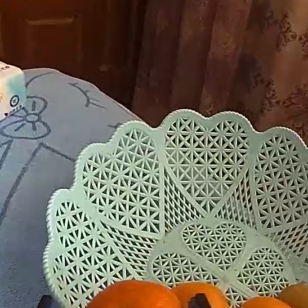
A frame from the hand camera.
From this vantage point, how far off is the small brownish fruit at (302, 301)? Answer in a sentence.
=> It's roughly 17.8 cm from the lens.
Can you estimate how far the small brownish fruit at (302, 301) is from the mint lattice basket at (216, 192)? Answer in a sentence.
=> That's roughly 10.6 cm.
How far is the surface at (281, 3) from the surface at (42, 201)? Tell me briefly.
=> 67.5 cm
